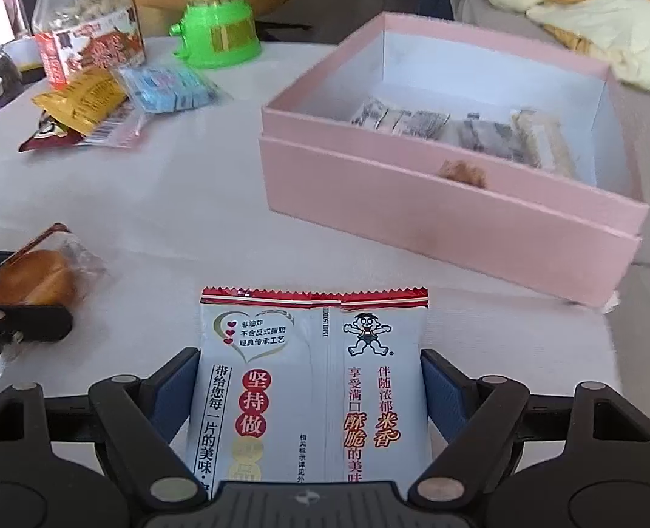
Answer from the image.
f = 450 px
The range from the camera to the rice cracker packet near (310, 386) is 12.4 centimetres.
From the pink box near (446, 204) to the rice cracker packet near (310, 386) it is 12.2 centimetres.
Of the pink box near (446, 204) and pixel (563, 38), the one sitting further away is pixel (563, 38).
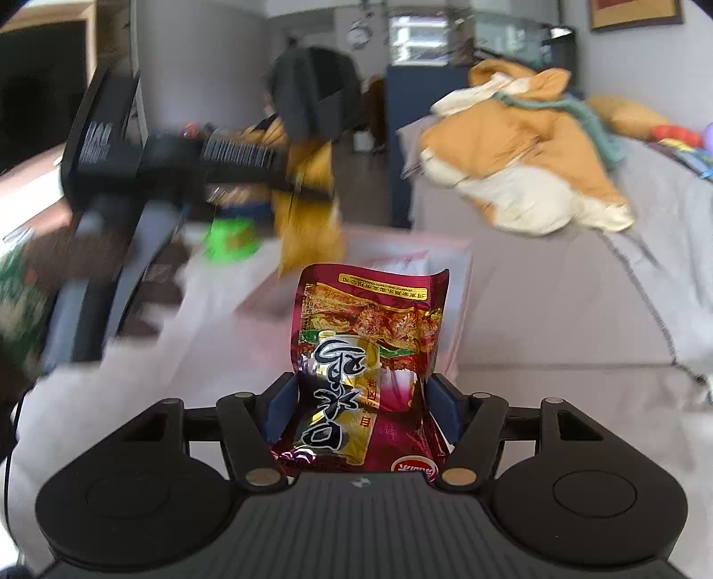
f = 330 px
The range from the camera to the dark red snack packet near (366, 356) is 12.2 centimetres.
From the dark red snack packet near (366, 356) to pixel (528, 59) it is 197.0 centimetres.
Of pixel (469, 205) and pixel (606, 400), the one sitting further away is pixel (469, 205).
